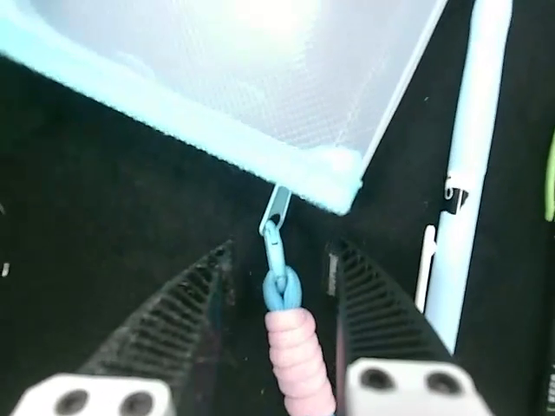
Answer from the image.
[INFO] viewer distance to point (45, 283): 5 inches
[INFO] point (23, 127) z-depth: 5 inches
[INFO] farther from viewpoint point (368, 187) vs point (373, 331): Point (368, 187)
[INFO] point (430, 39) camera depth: 5 inches
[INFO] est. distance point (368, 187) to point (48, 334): 5 inches
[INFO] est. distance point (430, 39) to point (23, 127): 6 inches
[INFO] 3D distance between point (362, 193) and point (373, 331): 2 inches
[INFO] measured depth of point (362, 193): 5 inches
